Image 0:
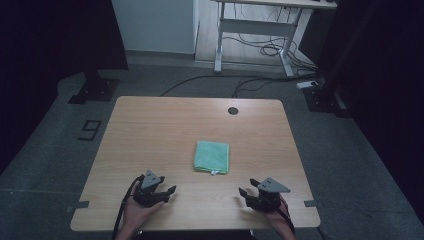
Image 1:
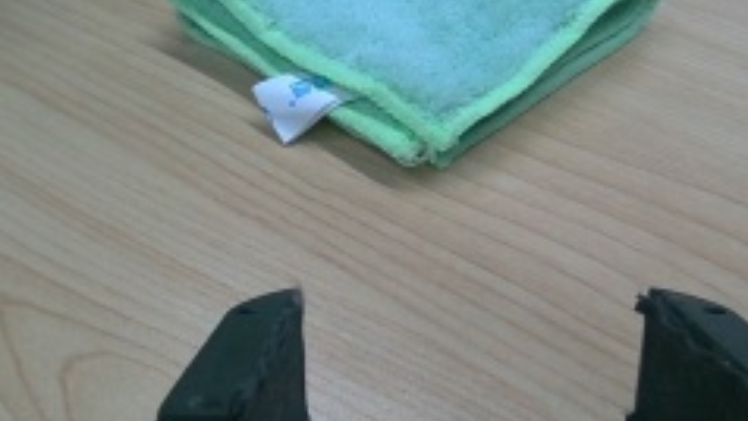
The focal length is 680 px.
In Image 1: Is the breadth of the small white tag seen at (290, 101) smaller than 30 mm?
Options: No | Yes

Yes

